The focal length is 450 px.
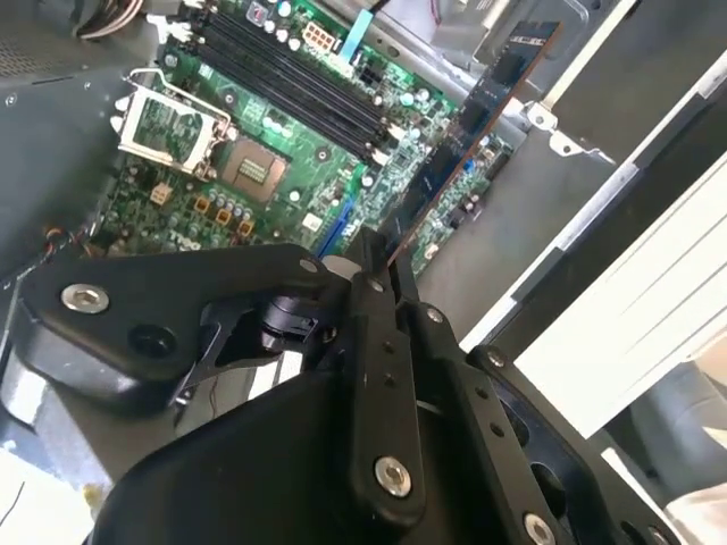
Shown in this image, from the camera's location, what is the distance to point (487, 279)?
0.936ft

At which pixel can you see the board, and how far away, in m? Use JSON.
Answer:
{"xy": [206, 204], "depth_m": 0.344}

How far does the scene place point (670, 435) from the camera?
715 millimetres

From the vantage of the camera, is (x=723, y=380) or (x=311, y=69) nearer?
(x=311, y=69)

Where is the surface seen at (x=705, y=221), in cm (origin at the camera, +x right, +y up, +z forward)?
(29.0, 4.2, 37.5)

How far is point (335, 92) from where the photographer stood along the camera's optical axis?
30.6cm

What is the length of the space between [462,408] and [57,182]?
29.1 cm

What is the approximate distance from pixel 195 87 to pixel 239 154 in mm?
52

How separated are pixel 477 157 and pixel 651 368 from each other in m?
0.312

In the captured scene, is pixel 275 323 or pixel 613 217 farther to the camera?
pixel 613 217

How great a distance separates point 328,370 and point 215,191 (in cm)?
28.9

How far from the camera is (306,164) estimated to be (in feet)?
1.098

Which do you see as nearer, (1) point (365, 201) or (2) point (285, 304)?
(2) point (285, 304)

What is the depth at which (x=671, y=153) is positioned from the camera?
0.579ft

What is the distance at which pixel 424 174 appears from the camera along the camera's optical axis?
151 mm

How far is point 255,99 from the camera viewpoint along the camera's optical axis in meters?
0.313

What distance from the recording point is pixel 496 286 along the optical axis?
0.891ft

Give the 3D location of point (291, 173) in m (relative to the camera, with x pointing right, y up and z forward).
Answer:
(-0.054, 0.074, 0.338)
